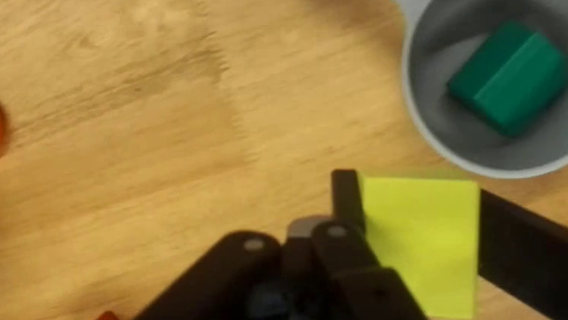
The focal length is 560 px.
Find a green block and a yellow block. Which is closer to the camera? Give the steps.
Green block: at (510, 80), depth ≈ 23.8 cm
Yellow block: at (422, 243), depth ≈ 15.0 cm
Compare the depths: 15.0 < 23.8
Answer: yellow block
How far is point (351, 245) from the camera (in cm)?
12.0
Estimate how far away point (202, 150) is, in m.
0.287
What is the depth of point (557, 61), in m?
0.237
